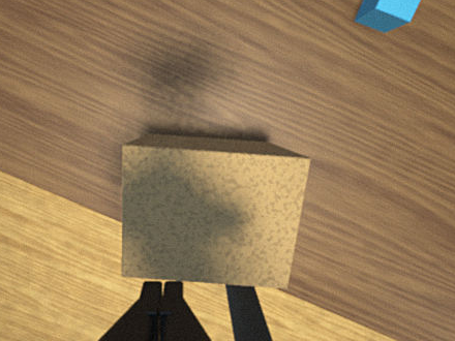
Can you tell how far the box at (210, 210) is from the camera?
169 mm
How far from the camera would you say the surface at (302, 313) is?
1099 mm
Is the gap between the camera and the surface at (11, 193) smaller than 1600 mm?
yes
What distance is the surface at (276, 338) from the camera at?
1113 mm
